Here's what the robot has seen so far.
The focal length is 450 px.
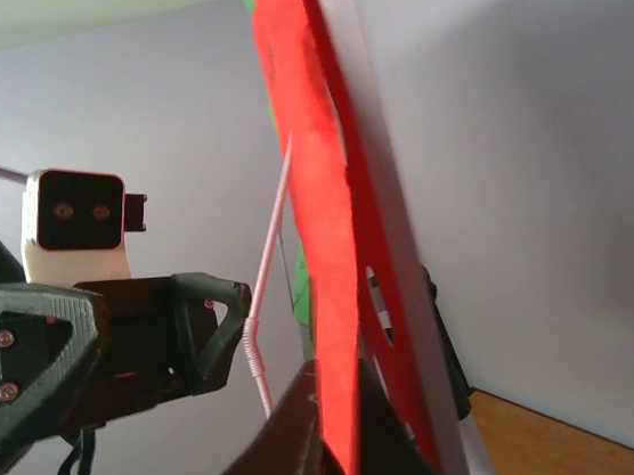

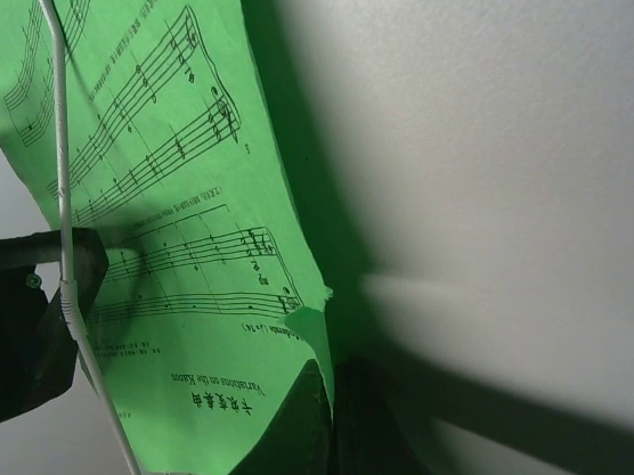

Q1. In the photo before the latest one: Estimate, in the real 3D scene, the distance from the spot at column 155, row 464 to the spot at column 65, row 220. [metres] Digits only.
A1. 0.664

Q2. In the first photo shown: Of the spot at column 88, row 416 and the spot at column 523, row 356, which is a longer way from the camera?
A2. spot at column 523, row 356

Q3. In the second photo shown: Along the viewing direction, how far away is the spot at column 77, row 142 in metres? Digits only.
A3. 0.146

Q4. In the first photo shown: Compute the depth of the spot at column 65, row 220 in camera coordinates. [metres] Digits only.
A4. 0.229

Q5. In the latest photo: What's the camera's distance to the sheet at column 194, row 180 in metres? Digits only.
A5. 0.106

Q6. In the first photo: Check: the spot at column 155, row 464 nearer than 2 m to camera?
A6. Yes

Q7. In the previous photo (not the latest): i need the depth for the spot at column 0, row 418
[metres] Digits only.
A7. 0.173

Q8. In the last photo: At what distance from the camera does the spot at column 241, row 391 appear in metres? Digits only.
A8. 0.129

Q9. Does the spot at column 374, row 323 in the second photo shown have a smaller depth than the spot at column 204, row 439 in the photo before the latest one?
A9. Yes

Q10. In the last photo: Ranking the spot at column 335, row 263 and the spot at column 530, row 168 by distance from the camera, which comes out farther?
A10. spot at column 335, row 263

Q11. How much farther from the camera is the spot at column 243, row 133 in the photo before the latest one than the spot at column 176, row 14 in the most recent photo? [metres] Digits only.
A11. 0.737

